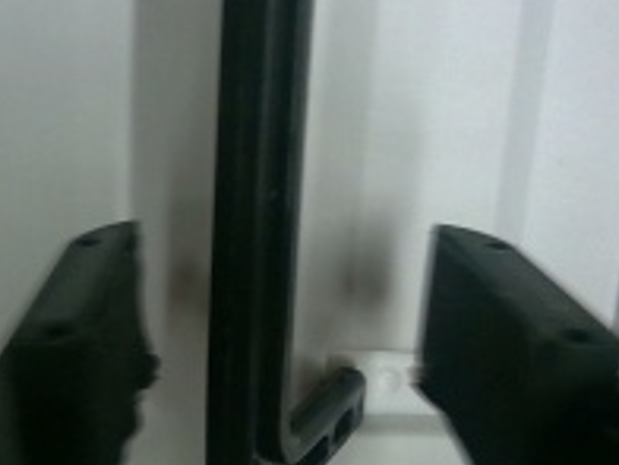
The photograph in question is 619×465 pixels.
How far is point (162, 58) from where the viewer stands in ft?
0.524

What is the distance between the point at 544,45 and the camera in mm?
175

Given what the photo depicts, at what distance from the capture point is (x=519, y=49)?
0.174 metres

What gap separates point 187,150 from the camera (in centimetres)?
16.4

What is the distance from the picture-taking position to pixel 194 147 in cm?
16.4

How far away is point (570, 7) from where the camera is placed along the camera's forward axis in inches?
6.86

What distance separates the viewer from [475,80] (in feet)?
0.569

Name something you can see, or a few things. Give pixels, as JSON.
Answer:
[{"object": "handle", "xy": [254, 194]}]
